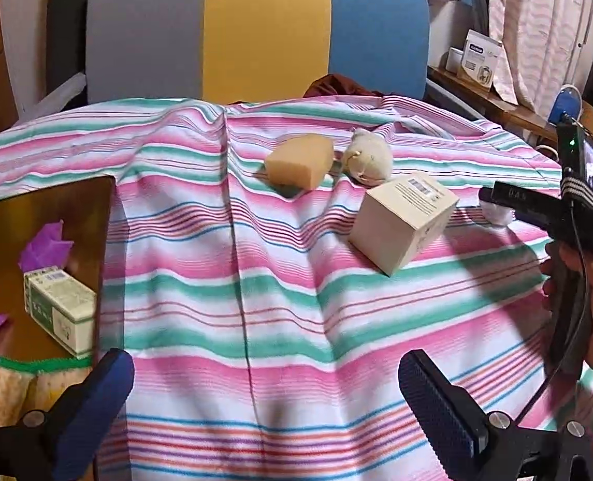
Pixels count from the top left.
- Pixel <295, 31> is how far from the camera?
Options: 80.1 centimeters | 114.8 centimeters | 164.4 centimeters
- 80.1 centimeters
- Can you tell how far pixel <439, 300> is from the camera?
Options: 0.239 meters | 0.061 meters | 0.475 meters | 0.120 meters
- 0.239 meters
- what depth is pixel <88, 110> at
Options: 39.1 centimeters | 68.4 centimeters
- 39.1 centimeters
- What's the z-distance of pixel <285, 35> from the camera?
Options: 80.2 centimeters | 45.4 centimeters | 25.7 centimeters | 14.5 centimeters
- 80.2 centimeters
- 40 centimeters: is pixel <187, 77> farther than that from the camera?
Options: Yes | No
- Yes
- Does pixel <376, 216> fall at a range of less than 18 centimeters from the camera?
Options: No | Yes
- No
